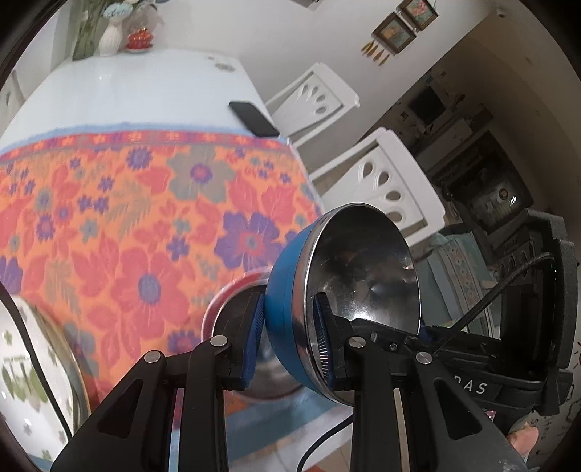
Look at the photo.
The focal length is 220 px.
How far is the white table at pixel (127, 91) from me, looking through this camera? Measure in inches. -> 13.3 inches.
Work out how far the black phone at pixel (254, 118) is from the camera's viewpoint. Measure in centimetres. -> 48.9 centimetres.
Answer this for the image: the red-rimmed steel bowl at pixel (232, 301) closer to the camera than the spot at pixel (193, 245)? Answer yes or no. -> Yes.
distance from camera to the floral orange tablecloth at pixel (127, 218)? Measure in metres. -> 0.242 metres.
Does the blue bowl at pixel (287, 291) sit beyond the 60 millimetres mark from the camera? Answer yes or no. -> Yes.
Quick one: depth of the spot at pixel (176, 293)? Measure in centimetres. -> 23.9 centimetres.
